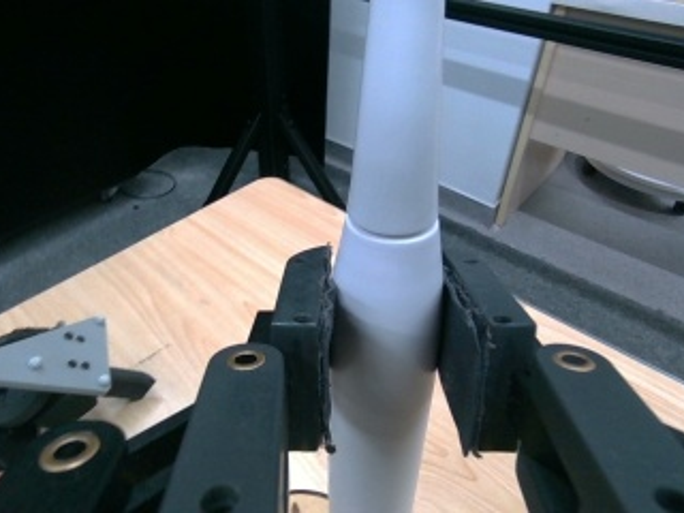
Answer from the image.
So how far away from us is the point at (1, 73) in this picture?
a: 164.4 cm
b: 114.1 cm
-> b
Report the depth difference of the point at (101, 28) with respect to the point at (375, 289).
a: 61.9 cm
b: 118.8 cm
c: 228.0 cm
d: 437.5 cm
-> b
depth of the point at (548, 479)
a: 10.7 cm
b: 6.6 cm
-> b
Which sits closer to the camera, the point at (99, 54) or the point at (676, 135), in this frame?
a: the point at (99, 54)
b: the point at (676, 135)
-> b
